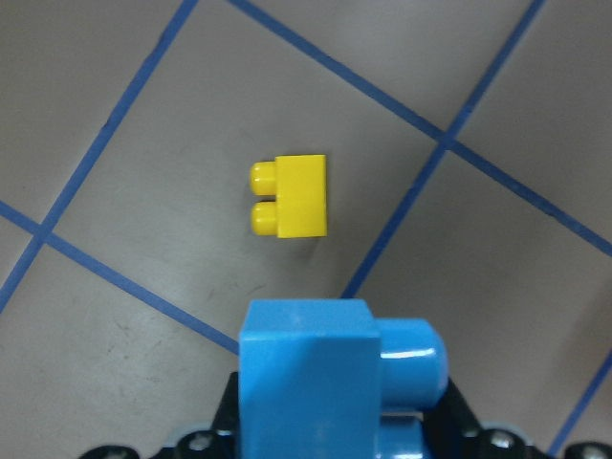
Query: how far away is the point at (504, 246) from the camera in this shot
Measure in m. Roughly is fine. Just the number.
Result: 0.38
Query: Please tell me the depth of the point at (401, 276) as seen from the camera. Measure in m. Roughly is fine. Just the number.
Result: 0.38
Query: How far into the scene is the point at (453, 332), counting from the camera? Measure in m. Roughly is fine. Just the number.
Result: 0.39
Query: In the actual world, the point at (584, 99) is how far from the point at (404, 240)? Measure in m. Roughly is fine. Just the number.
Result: 0.20
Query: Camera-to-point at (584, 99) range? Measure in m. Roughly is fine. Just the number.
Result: 0.38
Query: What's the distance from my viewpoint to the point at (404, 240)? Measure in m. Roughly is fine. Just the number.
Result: 0.38
